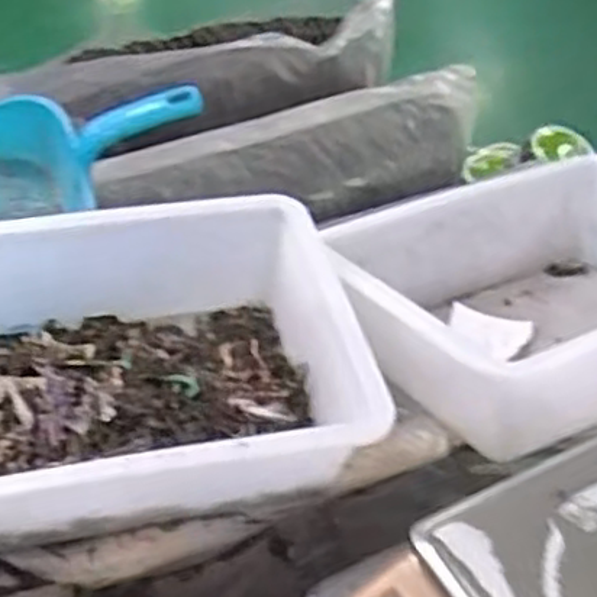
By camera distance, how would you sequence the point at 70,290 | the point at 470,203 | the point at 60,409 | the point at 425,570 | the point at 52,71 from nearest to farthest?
the point at 425,570
the point at 60,409
the point at 70,290
the point at 470,203
the point at 52,71

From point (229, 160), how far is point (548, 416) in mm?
457

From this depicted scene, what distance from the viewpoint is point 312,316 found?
2.690 ft

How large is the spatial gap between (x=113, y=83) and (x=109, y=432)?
0.52 meters

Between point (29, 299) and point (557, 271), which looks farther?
point (557, 271)

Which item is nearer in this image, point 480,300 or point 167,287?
point 167,287

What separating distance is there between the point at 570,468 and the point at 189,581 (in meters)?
0.28

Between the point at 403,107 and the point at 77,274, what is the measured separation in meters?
0.50

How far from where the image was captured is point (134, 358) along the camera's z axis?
2.425 feet

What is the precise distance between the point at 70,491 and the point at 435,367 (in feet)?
0.94

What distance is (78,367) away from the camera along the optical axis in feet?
2.37

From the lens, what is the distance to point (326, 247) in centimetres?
79.3

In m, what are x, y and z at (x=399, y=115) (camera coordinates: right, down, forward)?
(0.114, -0.209, 1.063)

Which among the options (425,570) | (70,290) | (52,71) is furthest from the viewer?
(52,71)

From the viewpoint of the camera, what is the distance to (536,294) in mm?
922

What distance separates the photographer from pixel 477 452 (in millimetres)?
742

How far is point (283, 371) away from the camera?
744 mm

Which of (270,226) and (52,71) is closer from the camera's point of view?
(270,226)

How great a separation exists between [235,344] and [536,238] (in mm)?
342

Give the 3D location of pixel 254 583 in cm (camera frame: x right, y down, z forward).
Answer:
(-3.3, 21.7, 67.2)

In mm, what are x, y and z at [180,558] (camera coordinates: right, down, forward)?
(-87, 191, 645)

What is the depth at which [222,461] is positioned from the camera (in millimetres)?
577

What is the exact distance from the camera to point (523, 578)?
53.2 cm
